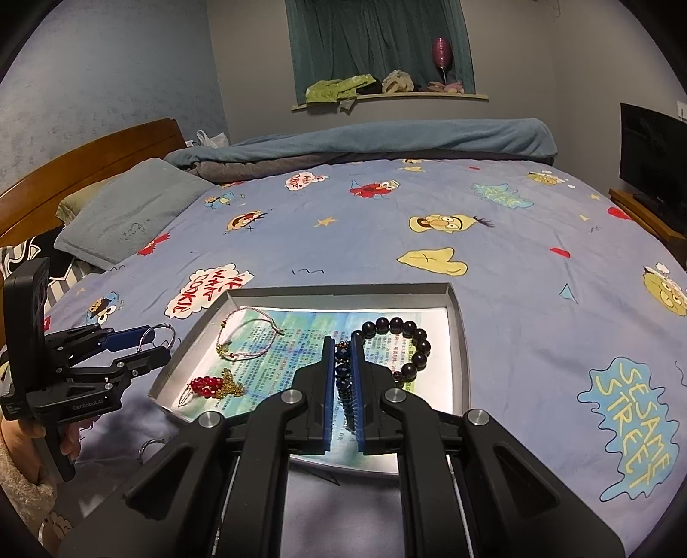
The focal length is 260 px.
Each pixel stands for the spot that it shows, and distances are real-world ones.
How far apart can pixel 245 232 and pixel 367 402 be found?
22.93 inches

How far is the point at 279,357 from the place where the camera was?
27.2 centimetres

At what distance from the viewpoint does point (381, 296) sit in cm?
28.9

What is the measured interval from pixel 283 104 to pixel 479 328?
2302mm

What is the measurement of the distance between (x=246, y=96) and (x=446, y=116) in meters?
1.706

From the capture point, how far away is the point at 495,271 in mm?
314

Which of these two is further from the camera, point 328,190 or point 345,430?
point 328,190

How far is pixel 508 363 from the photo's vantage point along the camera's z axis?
0.665 ft

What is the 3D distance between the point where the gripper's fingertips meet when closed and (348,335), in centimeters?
15.1

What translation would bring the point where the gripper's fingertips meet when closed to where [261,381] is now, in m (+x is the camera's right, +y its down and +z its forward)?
(-0.081, 0.066, 0.119)

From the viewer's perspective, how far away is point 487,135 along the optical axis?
804 mm

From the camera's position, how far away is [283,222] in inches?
23.36

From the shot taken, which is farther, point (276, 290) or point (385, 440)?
point (276, 290)

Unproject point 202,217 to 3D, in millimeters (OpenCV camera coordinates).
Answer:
(-440, -204, 744)

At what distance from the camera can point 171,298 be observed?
1.334 feet

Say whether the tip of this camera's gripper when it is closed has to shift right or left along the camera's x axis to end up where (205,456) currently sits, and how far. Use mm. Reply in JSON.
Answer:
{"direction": "left", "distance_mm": 34}

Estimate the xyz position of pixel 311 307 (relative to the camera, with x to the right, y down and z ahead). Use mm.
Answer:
(-35, 32, 322)

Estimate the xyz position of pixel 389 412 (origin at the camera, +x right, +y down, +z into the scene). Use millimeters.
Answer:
(15, 40, 72)

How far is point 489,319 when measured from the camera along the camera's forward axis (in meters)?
0.253

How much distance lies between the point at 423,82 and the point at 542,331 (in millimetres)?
2725

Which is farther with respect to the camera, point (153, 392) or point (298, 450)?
point (153, 392)

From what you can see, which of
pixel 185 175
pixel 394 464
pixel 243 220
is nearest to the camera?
pixel 394 464

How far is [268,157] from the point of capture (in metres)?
1.031

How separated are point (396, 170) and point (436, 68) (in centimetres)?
214.5

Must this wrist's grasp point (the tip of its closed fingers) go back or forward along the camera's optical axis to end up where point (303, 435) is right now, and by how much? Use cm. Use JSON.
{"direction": "back", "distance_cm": 6.5}

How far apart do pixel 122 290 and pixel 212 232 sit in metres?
0.289

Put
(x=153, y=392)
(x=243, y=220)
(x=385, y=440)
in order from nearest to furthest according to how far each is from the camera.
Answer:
(x=385, y=440) → (x=153, y=392) → (x=243, y=220)
